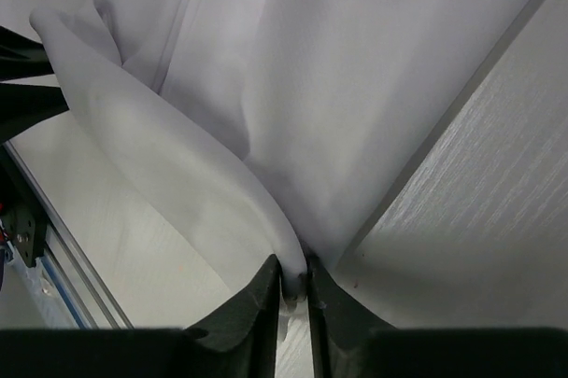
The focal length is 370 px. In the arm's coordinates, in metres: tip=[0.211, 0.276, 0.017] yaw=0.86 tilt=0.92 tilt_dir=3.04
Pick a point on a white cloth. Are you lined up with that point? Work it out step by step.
White cloth: at (319, 88)
Where the gripper would land if it went straight down: (292, 263)
Gap right in the picture ≈ 0.009 m
Gap up in the picture ≈ 0.070 m
Picture right, in the arm's axes = (cos(yaw), sin(yaw)) = (cos(0.86), sin(0.86)) = (0.652, 0.758)
Picture up, in the arm's axes = (-sin(yaw), cos(yaw)) = (-0.758, 0.652)
Move = gap right · picture right + gap up · picture up = 0.009 · (0.652, 0.758) + 0.070 · (-0.758, 0.652) = (-0.047, 0.052) m
Goal = tip + move = (0.211, 0.276) + (-0.047, 0.052) = (0.164, 0.328) m
Length of the move = √((-0.047)² + 0.052²) = 0.070 m
Lined up (within 0.02 m)? 0.070 ≥ 0.02, so no
